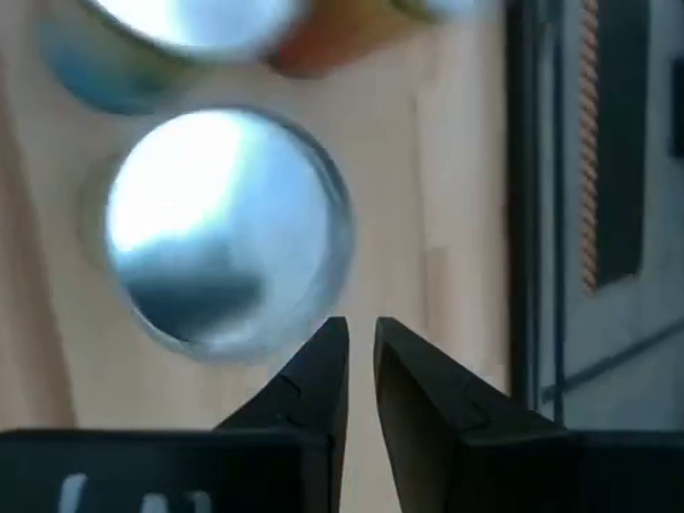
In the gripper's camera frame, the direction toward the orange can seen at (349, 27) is up.
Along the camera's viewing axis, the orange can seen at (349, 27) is 21.4 cm out.
